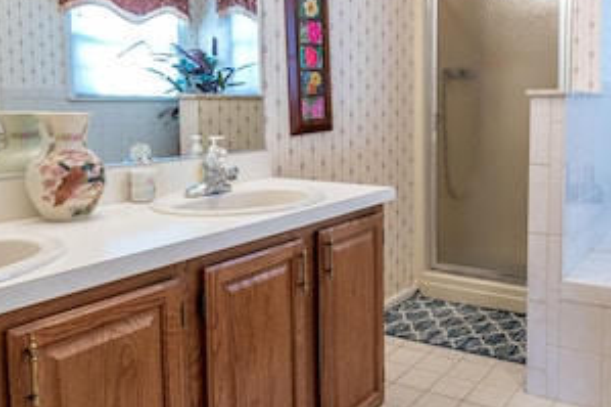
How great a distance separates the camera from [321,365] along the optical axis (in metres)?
1.81

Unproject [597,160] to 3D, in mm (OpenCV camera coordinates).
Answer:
(1359, -194, 2524)

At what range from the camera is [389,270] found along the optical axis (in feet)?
10.4

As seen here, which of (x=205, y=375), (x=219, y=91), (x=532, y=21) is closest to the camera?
(x=205, y=375)

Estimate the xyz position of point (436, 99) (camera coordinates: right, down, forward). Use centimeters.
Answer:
(76, -60, 326)

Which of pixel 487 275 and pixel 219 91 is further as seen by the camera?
pixel 487 275

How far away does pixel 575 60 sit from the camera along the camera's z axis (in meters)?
2.43

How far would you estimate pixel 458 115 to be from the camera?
322cm

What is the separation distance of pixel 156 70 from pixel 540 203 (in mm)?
1467

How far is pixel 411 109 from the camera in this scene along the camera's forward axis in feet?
10.7

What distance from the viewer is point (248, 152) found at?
7.50 feet

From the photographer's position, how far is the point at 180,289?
1.38 meters

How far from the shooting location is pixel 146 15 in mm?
1920

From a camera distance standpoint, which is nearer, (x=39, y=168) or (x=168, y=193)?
(x=39, y=168)

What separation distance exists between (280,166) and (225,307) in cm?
103

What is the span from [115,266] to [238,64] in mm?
1148

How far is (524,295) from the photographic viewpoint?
3071 mm

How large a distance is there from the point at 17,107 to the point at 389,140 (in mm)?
1849

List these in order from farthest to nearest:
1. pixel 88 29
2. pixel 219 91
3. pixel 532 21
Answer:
pixel 532 21
pixel 219 91
pixel 88 29

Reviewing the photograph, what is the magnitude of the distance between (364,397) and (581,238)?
1.13 meters

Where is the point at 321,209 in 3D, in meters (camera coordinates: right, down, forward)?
(0.06, 0.01, 1.72)

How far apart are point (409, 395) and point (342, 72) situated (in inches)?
56.0

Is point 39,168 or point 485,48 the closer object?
point 39,168
